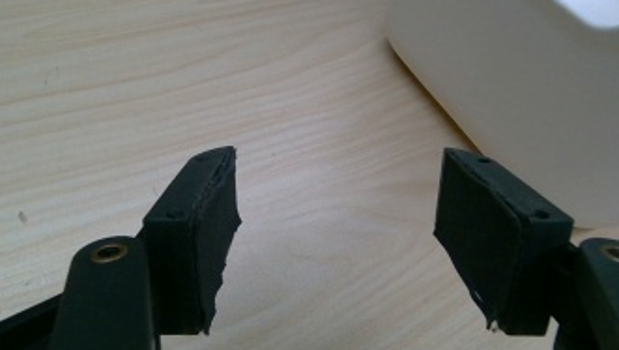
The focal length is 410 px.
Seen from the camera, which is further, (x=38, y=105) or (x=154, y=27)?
(x=154, y=27)

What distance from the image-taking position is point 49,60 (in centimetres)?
20.9

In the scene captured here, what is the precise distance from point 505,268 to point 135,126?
0.172 m

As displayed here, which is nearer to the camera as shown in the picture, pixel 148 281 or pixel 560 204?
pixel 148 281

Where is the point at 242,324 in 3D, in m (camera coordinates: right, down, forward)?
(-0.024, 0.054, 0.149)

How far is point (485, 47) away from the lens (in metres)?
0.173

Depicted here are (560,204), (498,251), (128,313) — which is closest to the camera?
(128,313)

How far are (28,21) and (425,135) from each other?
0.230 meters

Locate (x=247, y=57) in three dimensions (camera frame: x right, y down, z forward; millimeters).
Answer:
(-35, -67, 229)

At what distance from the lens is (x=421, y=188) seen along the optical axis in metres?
0.193

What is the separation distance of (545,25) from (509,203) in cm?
10.3

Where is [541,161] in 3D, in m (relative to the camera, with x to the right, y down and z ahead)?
(0.097, -0.006, 0.170)

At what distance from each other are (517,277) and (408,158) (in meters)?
0.133

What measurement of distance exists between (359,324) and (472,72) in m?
0.121

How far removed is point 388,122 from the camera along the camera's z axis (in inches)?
8.43

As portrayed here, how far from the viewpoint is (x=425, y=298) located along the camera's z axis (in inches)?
6.43

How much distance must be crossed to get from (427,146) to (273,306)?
111mm

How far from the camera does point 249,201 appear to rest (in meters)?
0.178

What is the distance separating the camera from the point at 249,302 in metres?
0.154

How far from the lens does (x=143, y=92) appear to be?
0.205 m

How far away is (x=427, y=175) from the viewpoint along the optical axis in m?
0.198

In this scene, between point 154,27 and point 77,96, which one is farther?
point 154,27

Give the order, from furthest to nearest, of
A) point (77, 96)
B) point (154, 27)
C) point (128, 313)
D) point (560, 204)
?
point (154, 27) → point (77, 96) → point (560, 204) → point (128, 313)
